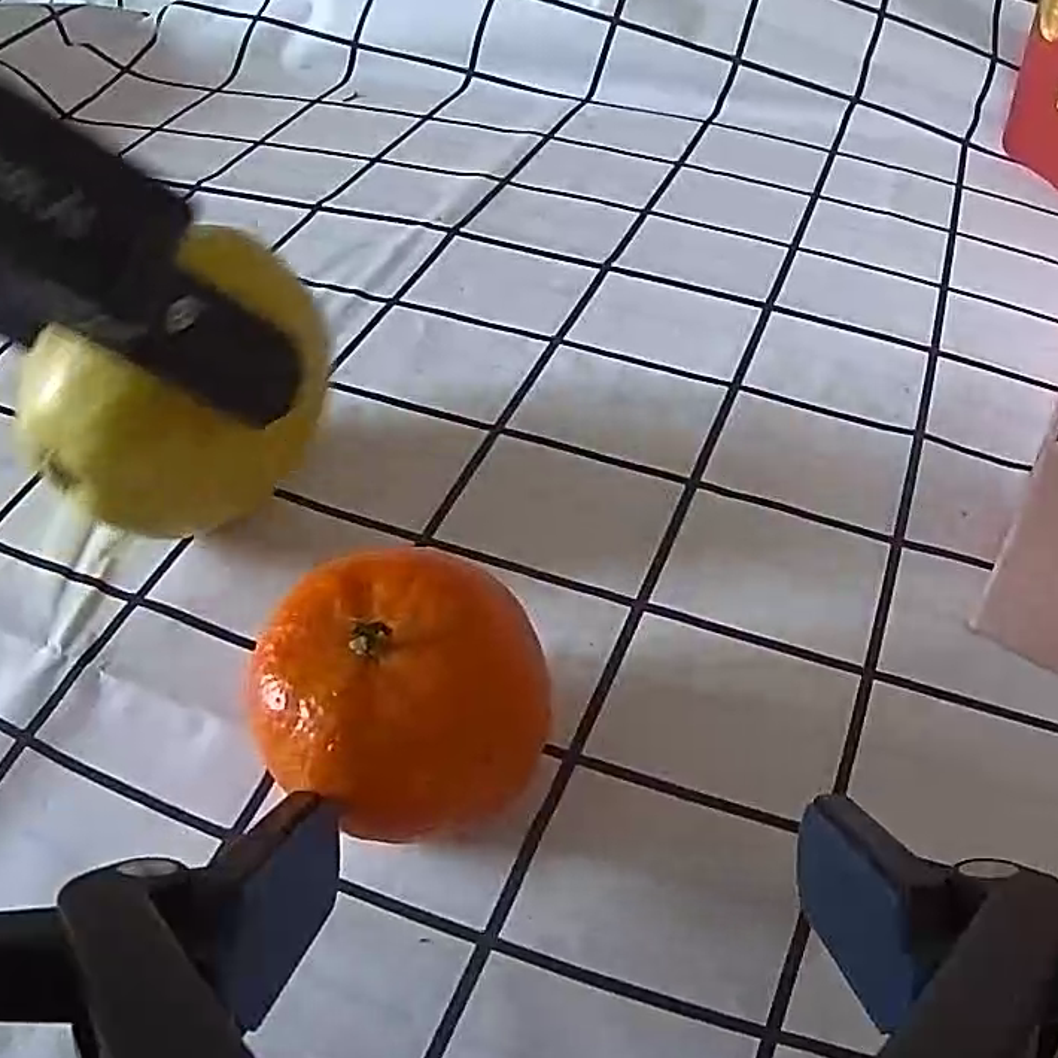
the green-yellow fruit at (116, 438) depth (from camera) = 19.6 centimetres.
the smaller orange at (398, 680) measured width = 4.6 centimetres.
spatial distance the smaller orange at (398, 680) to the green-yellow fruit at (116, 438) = 8.1 centimetres.
